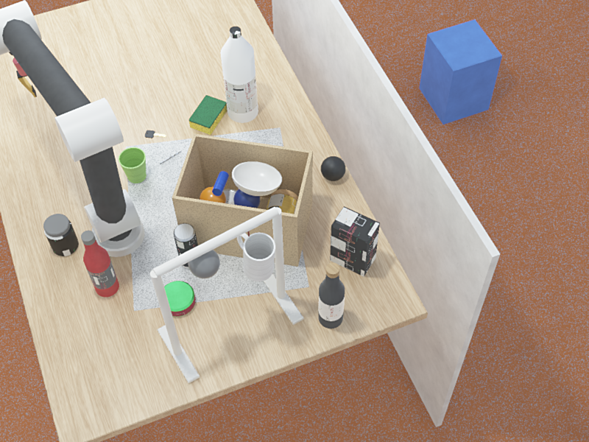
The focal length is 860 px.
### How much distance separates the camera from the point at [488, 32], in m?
3.86 m

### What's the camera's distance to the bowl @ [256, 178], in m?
2.15 m

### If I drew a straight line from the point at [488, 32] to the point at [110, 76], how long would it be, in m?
1.97 m

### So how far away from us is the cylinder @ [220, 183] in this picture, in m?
2.10 m

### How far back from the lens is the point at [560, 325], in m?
3.04 m

